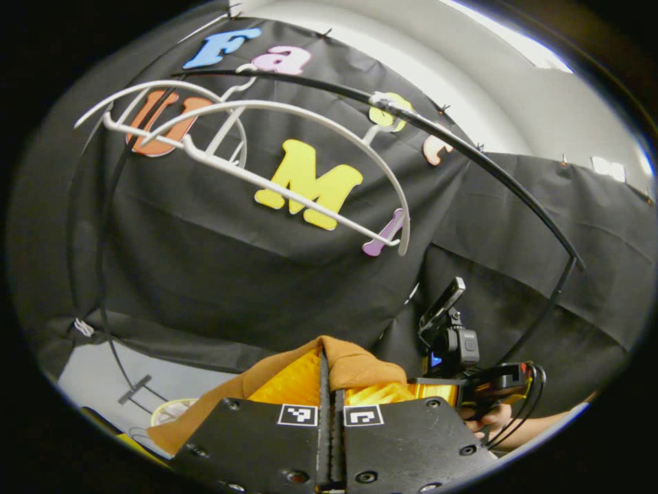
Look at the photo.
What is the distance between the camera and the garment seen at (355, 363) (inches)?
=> That's 4.0 in.
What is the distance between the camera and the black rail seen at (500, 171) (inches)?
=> That's 7.3 in.
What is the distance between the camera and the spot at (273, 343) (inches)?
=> That's 36.0 in.
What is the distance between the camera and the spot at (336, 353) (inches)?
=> That's 4.5 in.
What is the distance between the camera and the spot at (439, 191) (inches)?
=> That's 34.8 in.
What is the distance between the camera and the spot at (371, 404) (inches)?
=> That's 2.7 in.
